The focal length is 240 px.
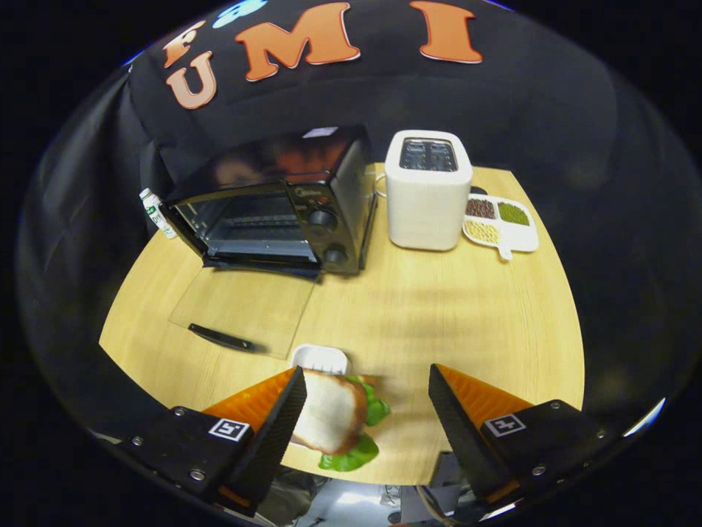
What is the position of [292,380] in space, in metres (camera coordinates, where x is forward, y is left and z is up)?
(0.122, 0.035, -0.077)

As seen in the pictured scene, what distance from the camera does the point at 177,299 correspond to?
39.7 cm

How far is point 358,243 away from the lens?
33.3 cm

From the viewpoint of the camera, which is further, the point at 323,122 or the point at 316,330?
the point at 323,122

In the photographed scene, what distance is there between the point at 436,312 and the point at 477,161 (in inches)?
20.83

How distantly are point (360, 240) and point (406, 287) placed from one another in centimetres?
10.3

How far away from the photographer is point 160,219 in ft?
1.626

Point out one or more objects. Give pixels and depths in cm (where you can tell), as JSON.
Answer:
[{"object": "bottle", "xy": [155, 212]}, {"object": "toaster oven", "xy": [275, 204], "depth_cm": 45.3}, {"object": "white dish", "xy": [321, 359], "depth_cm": 25.5}]

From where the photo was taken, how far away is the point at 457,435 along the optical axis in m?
0.072

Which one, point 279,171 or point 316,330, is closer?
point 279,171

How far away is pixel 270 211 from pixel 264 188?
0.194 meters

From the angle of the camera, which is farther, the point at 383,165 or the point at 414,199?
the point at 383,165

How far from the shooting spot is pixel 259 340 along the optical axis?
12.71 inches

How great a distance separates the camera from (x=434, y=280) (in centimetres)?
34.6

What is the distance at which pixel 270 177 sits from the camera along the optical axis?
0.257 meters

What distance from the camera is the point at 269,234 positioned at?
41.9cm

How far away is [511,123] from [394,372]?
699mm

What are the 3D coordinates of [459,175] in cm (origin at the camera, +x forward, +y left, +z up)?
(26.6, -13.6, 13.0)
